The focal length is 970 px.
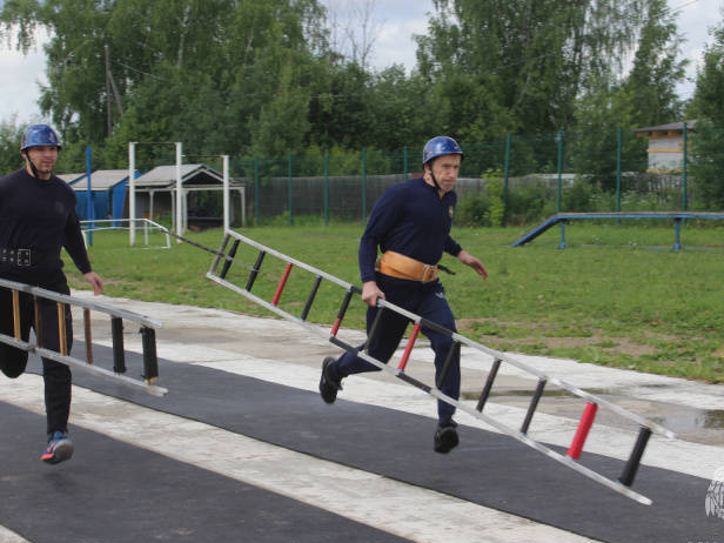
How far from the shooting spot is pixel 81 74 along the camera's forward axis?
55.6 metres

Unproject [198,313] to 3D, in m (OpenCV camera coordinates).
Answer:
(-2.19, 0.56, 13.08)

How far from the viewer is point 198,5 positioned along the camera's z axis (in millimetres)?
56311

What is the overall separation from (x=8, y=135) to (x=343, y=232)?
3404 centimetres

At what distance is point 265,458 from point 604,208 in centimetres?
2377

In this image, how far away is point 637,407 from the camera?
707 centimetres

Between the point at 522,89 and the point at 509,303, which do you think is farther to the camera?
the point at 522,89

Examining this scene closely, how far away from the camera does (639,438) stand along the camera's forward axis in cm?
428

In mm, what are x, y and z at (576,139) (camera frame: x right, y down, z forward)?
(6358, -3919, 28765)

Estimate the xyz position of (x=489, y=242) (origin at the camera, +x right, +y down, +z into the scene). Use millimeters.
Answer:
(3192, -721, 24328)

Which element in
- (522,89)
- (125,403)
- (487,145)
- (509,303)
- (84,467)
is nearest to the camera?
(84,467)

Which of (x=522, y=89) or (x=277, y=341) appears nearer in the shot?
(x=277, y=341)

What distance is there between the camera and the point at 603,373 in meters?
8.47

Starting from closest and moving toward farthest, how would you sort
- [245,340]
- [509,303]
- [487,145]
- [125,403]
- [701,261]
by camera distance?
[125,403] < [245,340] < [509,303] < [701,261] < [487,145]

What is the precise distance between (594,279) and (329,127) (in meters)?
36.9

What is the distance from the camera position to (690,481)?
5.21m

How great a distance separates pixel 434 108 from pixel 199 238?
75.2 feet

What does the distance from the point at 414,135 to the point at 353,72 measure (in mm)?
5043

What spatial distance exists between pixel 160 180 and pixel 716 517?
3313 centimetres

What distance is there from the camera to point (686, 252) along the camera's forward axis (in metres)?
19.6

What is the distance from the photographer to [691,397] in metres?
7.41

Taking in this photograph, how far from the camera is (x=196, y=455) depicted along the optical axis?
5.88 metres

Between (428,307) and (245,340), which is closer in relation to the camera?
(428,307)
